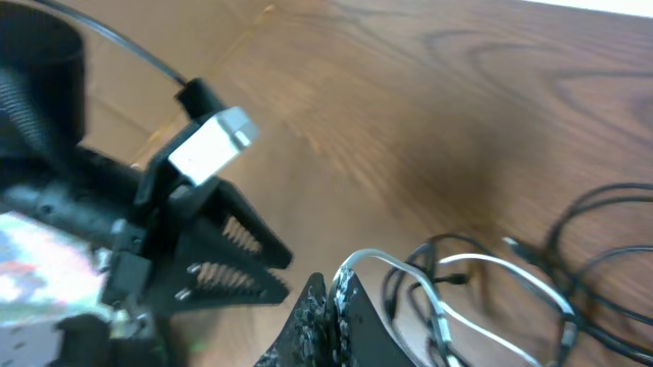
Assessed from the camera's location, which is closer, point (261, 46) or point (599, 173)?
point (599, 173)

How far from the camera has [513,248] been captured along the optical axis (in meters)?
0.335

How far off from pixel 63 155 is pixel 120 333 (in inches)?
18.18

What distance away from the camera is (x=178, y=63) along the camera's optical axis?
2.709ft

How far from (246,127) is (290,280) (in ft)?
1.014

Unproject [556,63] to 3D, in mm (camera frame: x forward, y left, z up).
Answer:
(397, -282, 144)

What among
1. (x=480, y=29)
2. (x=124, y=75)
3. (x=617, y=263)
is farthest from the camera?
(x=124, y=75)

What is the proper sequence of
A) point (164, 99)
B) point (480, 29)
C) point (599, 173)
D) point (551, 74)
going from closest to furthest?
point (599, 173)
point (551, 74)
point (480, 29)
point (164, 99)

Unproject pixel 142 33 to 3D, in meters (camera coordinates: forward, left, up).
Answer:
(0.752, 0.415, 0.342)

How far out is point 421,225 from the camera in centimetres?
39.5

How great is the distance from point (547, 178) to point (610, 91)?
0.390ft

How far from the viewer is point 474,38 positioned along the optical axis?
0.477 m

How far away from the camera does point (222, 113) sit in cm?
18.5

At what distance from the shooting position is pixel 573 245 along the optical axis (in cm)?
31.0

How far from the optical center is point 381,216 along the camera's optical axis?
429mm

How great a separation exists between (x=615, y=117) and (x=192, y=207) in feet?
1.358

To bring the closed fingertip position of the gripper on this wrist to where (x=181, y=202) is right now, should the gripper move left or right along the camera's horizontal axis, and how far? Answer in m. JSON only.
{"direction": "left", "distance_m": 0.090}

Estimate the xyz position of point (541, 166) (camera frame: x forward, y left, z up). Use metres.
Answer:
(0.355, -0.235, 0.017)

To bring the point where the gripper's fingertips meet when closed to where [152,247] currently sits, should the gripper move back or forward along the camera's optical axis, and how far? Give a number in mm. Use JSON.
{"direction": "forward", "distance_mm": 93}

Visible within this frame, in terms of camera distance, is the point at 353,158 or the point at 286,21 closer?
the point at 353,158

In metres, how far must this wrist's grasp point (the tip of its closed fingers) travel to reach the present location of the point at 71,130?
0.178

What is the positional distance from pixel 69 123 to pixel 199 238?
0.094m

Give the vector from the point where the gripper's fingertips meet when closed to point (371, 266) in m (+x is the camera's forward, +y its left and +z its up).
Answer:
(0.311, -0.059, -0.069)

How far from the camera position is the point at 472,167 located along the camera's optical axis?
0.394 meters

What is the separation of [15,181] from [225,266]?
12.8cm

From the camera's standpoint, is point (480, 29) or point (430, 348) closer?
point (430, 348)

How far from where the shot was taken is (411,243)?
15.45 inches
